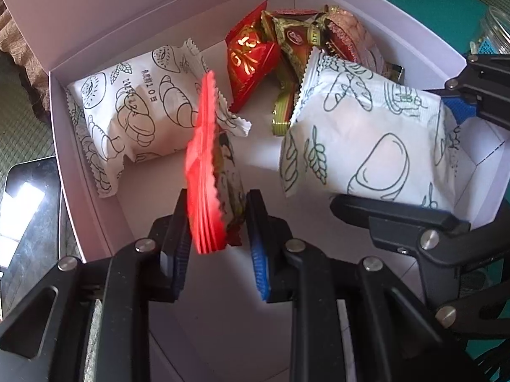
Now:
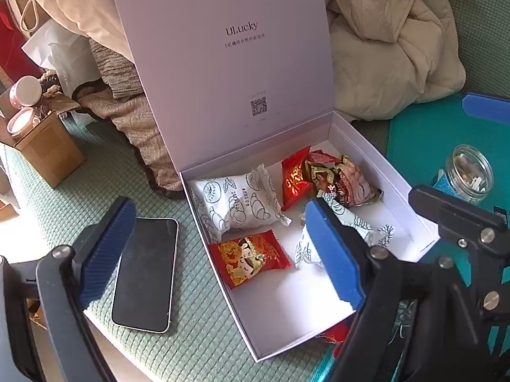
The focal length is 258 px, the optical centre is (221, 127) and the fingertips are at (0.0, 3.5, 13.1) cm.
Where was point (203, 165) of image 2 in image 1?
[83, 52]
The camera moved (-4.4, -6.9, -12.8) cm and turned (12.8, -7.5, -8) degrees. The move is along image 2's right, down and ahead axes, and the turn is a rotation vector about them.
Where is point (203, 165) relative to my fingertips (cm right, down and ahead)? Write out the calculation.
Same point in image 1: (83, 52)
Lens distortion: too large to triangulate
Depth by eye ≈ 29.7 cm
Right of the camera = (x - centre x) × depth / focal length = (203 - 221) × 29.7 / 258 = -2.1 cm
Down from the camera = (y - centre y) × depth / focal length = (165 - 127) × 29.7 / 258 = 4.4 cm
Offset = (right, down, depth) - fingertips = (-2.1, 4.4, 29.7) - (0.0, 3.5, 13.1) = (-2.1, 0.9, 16.6) cm
Is that point where the fingertips would close? no
